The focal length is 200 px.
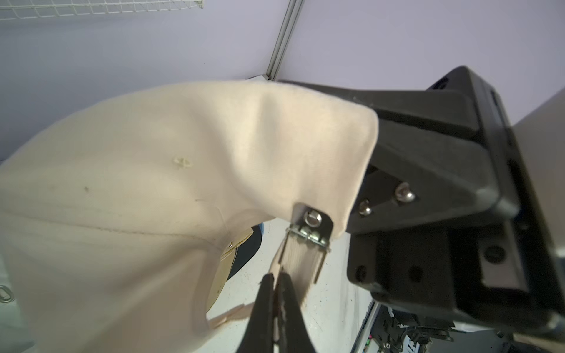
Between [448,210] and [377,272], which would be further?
[377,272]

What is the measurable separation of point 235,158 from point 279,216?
3.1cm

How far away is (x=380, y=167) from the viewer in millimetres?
74

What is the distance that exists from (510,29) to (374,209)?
57.9 cm

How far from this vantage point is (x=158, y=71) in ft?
1.55

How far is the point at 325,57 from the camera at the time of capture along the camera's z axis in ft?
2.11

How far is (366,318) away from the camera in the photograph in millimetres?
467

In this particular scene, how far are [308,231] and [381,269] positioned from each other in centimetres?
4.1

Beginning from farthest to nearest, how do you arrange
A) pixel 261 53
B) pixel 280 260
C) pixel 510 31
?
pixel 261 53, pixel 510 31, pixel 280 260

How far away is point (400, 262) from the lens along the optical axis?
0.09m

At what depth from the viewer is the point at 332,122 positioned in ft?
0.23

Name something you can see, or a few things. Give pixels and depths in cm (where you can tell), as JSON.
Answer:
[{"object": "baseball cap", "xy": [153, 183]}, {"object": "buckle", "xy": [309, 230], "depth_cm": 8.3}]

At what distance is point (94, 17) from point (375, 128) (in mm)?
483

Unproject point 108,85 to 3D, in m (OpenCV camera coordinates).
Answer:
(-0.357, -0.175, 0.416)

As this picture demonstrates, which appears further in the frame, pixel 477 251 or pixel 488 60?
pixel 488 60

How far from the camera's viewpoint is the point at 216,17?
48.3 cm

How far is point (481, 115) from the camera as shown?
7.8 centimetres

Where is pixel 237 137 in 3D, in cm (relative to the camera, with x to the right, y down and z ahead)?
(-1.7, -1.4, 8.1)
